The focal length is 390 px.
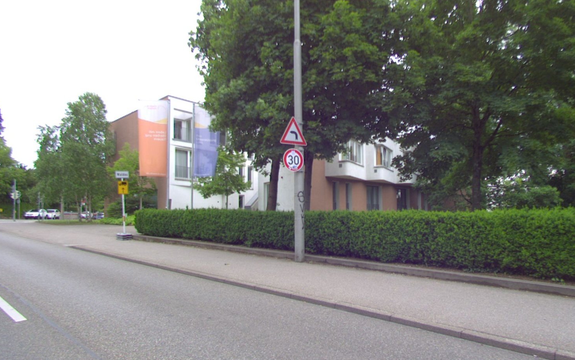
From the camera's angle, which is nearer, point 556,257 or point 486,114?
point 556,257

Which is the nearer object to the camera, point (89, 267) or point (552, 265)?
point (552, 265)

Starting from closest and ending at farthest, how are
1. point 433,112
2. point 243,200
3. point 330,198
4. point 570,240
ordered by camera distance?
point 570,240 → point 433,112 → point 330,198 → point 243,200

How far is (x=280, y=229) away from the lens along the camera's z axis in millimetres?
11855

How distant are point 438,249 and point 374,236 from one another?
1612 mm

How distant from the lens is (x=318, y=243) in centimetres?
1105

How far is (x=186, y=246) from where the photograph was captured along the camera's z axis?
49.1 feet

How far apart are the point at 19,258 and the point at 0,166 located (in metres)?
62.7

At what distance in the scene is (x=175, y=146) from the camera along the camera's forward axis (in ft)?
107

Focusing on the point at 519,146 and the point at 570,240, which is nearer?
the point at 570,240

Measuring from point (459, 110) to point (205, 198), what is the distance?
19217 millimetres

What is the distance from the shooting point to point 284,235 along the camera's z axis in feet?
38.8

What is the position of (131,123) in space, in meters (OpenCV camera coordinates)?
(-14.48, -5.03, 37.74)

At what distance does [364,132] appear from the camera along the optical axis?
38.0 ft

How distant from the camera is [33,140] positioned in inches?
1350

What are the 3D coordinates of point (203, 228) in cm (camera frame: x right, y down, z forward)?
(-317, 179, 1503)

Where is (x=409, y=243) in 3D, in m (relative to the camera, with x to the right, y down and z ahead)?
(2.80, 1.42, 8.71)

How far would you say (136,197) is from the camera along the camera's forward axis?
120ft

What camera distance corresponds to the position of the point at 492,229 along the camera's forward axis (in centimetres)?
741

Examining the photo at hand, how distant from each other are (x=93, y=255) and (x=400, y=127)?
433 inches

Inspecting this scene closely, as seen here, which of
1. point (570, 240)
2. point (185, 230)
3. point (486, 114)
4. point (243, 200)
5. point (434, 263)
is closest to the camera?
point (570, 240)

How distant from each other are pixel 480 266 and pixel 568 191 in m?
28.6

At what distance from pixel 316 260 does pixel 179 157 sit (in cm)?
2553
